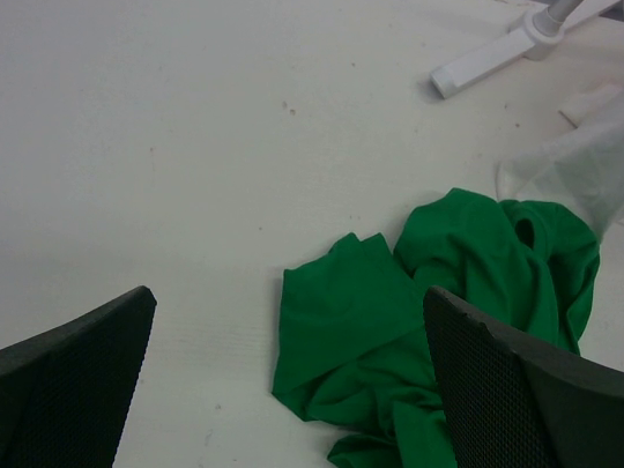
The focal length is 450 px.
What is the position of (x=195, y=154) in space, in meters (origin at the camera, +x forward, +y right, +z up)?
(0.420, -0.108, 0.074)

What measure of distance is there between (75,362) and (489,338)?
92mm

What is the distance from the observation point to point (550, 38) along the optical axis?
541 mm

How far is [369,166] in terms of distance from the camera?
0.456 m

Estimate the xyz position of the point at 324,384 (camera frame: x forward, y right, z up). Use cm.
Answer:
(34.2, 0.9, -11.5)

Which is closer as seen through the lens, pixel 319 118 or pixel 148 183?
pixel 148 183

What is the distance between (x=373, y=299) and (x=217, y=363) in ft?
0.443

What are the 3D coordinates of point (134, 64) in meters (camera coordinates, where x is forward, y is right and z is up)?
(0.442, -0.175, 0.167)

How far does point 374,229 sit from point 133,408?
0.257 meters

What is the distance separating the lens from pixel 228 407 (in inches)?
13.70

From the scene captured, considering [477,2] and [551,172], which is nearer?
[551,172]

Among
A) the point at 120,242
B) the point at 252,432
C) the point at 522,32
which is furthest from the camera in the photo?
the point at 522,32

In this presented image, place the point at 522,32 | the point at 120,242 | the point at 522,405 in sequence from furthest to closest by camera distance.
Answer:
1. the point at 522,32
2. the point at 120,242
3. the point at 522,405

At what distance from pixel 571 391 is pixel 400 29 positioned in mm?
540

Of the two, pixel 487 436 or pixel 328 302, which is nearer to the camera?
pixel 487 436

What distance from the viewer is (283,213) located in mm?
418

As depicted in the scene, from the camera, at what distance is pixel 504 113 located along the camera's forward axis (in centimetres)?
52.0

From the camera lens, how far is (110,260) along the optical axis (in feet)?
1.212

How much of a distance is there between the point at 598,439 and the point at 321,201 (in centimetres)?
37.4

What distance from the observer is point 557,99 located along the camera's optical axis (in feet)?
1.792

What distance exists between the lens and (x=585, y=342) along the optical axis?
43.4 centimetres

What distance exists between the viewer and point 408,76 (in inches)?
20.09

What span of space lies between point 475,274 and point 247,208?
0.205m
